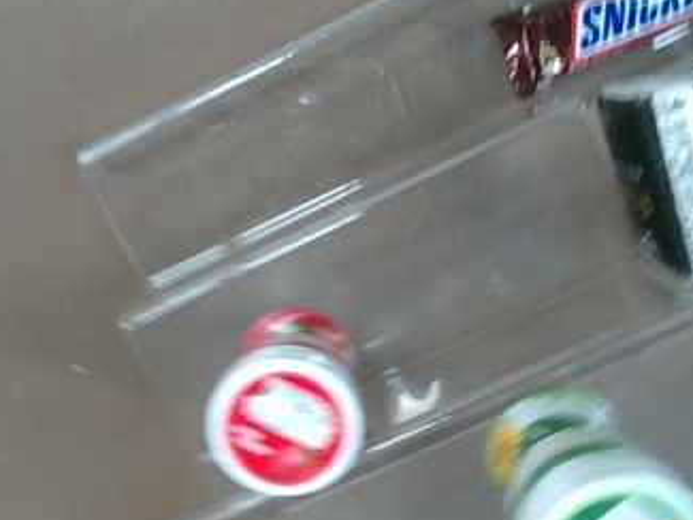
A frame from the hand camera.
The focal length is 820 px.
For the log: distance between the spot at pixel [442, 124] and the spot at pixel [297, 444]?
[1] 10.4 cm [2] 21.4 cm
2

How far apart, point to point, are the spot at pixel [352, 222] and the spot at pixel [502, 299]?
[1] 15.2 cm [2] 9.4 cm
2

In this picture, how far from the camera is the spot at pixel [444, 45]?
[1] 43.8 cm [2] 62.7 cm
1

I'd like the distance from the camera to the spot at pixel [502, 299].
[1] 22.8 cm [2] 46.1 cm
2

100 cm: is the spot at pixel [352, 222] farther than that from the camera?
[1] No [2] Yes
1

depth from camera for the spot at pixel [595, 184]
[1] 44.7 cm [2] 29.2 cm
1

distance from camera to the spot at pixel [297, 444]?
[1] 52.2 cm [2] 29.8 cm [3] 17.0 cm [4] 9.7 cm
2

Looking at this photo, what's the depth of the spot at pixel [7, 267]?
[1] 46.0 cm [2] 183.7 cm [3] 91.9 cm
1

